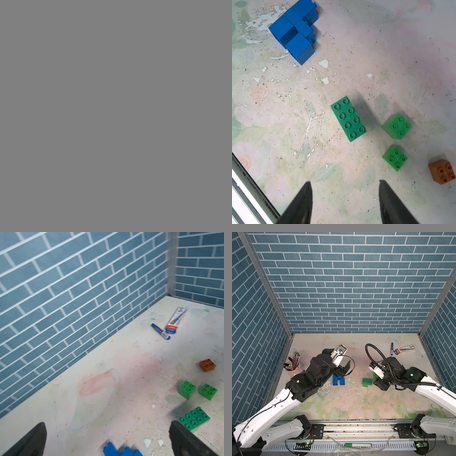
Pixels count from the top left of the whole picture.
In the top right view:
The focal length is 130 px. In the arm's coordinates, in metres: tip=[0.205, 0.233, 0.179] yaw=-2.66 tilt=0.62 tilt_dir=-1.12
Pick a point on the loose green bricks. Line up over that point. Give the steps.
Loose green bricks: pixel (348, 119)
Spot straight below the gripper: (340, 152)
Gap right in the image ≈ 0.012 m
Gap up in the image ≈ 0.057 m
Image right, in the arm's axes = (cos(yaw), sin(yaw)) = (cos(-2.66), sin(-2.66)) = (-0.886, -0.463)
Image up, in the arm's axes = (-sin(yaw), cos(yaw)) = (0.463, -0.886)
Move = gap right · image right + gap up · image up = 0.012 · (-0.886, -0.463) + 0.057 · (0.463, -0.886) = (0.016, -0.056) m
Goal = tip + move = (0.205, 0.233) + (0.016, -0.056) = (0.221, 0.177) m
Distance to move = √(0.016² + (-0.056)²) = 0.058 m
Lined up to begin with (within 0.02 m)? 0.058 ≥ 0.02, so no
